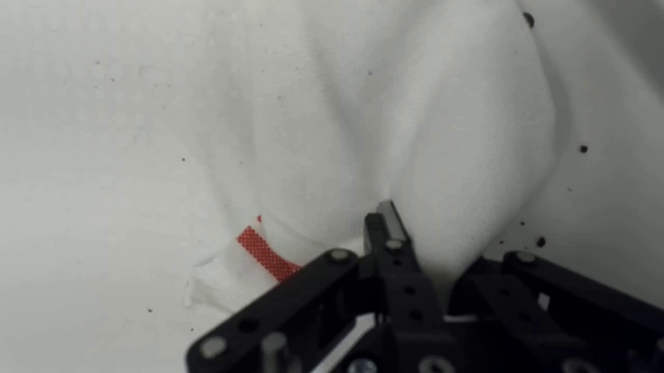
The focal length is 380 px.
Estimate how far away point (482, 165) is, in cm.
12.7
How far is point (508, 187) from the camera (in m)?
0.128
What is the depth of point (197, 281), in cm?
21.9
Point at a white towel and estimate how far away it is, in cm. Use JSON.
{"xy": [402, 108], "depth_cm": 15.2}
